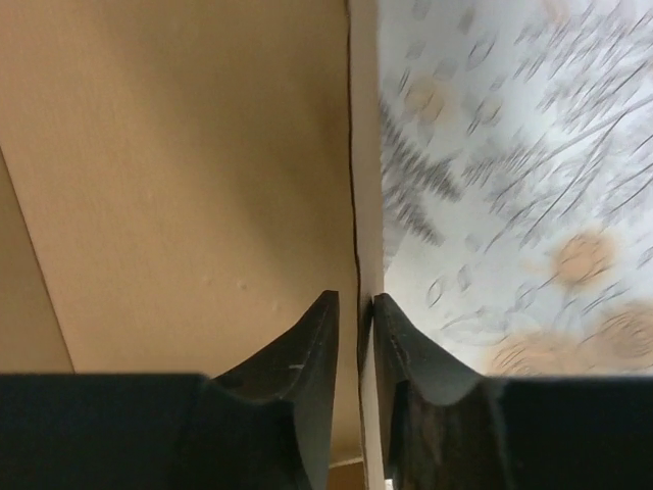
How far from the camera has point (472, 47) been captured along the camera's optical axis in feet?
0.467

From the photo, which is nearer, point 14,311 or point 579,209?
point 579,209

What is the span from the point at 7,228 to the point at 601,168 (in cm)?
22.3

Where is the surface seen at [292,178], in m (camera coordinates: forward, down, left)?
(0.168, -0.025, 0.013)

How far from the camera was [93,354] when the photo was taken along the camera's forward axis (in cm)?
20.9

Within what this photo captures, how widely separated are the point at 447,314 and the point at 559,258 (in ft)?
0.159

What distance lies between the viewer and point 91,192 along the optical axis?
0.595 feet

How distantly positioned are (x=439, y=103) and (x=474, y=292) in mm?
74

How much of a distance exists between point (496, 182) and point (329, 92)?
0.068 metres

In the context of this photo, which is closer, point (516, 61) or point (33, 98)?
point (516, 61)

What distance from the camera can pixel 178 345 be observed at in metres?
0.199

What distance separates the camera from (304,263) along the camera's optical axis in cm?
18.0

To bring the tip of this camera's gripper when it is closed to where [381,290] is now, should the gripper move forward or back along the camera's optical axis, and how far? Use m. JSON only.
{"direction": "forward", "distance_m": 0.033}

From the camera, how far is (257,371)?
83mm

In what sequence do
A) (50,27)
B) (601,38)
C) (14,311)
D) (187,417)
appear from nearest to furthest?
(187,417) < (601,38) < (50,27) < (14,311)

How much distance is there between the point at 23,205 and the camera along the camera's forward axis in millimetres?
189

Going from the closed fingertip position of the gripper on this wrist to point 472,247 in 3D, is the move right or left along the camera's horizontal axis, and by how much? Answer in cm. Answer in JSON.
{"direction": "right", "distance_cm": 4.6}

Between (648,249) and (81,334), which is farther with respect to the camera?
(81,334)

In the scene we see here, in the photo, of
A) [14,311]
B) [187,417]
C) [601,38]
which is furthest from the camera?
[14,311]

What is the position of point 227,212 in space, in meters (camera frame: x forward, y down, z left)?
(0.175, -0.013, 0.038)

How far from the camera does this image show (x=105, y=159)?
0.574 feet

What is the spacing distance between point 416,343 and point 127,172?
5.30 inches

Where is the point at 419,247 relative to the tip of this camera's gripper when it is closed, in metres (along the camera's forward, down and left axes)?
(0.023, -0.019, -0.027)

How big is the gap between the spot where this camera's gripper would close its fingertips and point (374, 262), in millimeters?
33

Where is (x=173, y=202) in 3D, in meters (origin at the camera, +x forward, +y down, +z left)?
(0.177, -0.016, 0.059)

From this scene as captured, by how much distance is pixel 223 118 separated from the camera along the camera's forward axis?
16.2 cm
